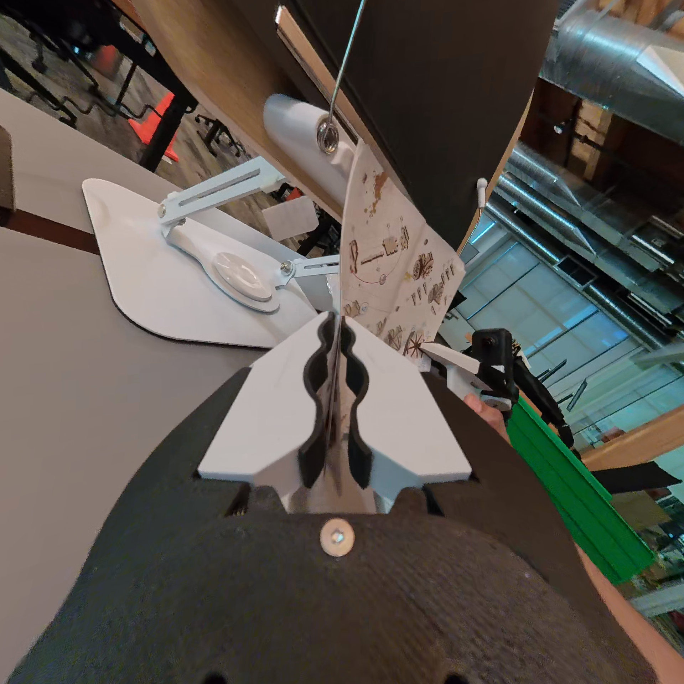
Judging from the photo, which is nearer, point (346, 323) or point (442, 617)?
point (442, 617)

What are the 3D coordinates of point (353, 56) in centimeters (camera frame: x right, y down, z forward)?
(0.5, -11.7, 11.8)

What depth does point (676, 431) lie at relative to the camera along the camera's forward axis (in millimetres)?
2006

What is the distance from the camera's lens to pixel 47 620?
7.9cm

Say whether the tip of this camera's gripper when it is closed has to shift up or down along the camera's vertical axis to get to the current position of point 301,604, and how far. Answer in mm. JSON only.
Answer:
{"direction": "down", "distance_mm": 54}

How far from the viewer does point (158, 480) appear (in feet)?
0.20

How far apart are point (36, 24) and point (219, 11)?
82.12 inches

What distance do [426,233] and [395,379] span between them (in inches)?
5.24

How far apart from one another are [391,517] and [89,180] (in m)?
0.30

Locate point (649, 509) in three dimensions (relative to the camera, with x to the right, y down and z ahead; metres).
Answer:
(3.293, 1.800, 3.075)

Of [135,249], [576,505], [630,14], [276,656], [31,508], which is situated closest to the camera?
[276,656]

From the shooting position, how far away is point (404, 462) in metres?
0.07

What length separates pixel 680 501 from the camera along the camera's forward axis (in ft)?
14.65

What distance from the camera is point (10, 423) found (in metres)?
0.10

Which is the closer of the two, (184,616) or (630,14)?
(184,616)

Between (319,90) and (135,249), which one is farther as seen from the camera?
(135,249)

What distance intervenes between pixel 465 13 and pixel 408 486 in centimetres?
24.3

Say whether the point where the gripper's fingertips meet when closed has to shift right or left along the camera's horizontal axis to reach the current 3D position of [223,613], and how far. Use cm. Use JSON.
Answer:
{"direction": "left", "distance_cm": 1.7}

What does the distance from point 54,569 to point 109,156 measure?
32.8cm

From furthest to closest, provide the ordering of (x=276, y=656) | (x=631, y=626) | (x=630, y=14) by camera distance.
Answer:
(x=630, y=14) → (x=631, y=626) → (x=276, y=656)

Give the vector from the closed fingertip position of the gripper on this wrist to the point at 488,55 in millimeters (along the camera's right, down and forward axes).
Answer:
(100, -182, 44)

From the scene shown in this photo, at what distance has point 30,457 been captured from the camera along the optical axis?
0.10 m

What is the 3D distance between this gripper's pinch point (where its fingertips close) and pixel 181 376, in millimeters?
99

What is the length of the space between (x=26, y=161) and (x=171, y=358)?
170 mm

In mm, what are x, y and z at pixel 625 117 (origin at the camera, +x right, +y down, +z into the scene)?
(2091, -1660, 2117)

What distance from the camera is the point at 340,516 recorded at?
53mm

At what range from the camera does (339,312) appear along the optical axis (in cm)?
13.8
